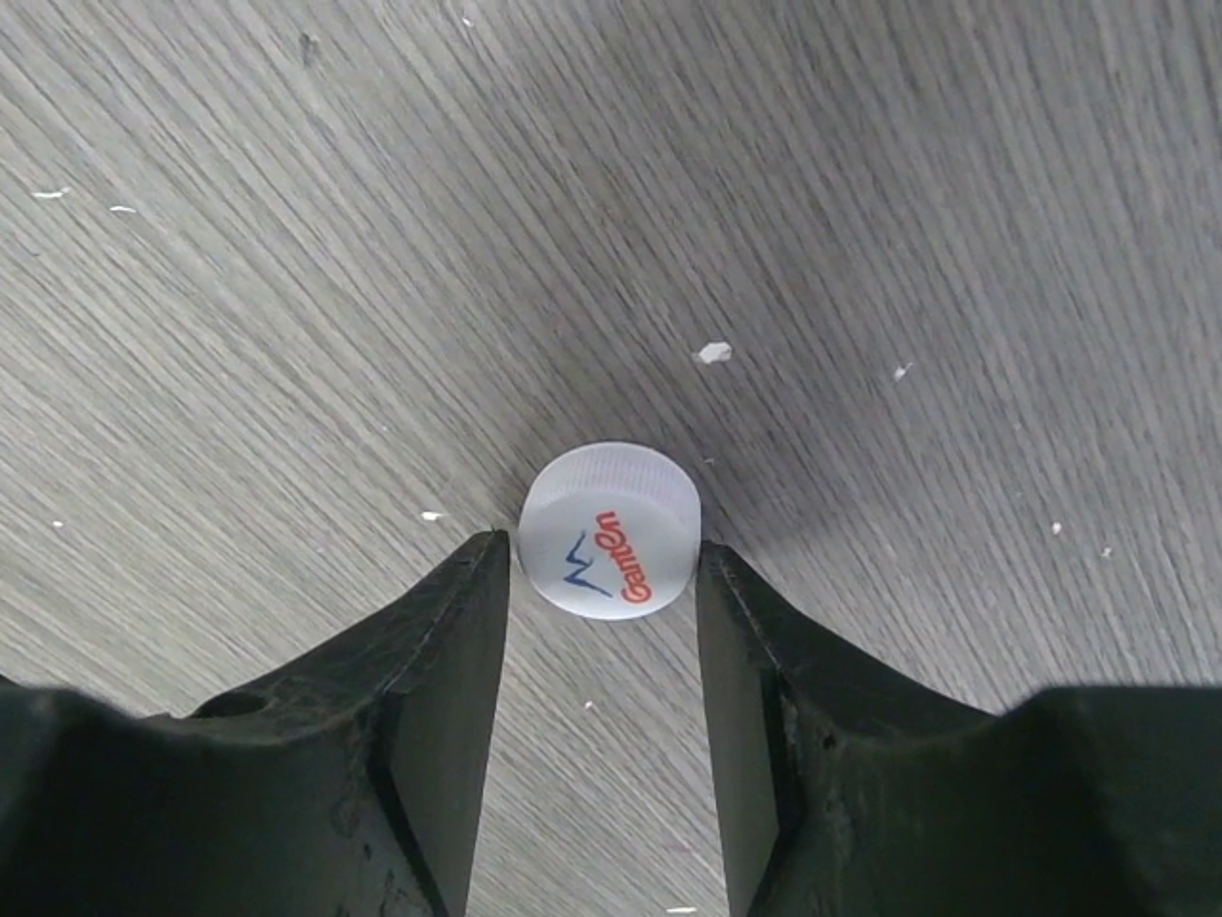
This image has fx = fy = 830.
(1) Estimate the white cap's real width, not how big it looks in the image.
A) 9.1cm
B) 3.2cm
C) 5.4cm
Solution: B)
(2) Along the viewing direction, how far away is the white cap?
A) 7.4cm
B) 13.9cm
Solution: B)
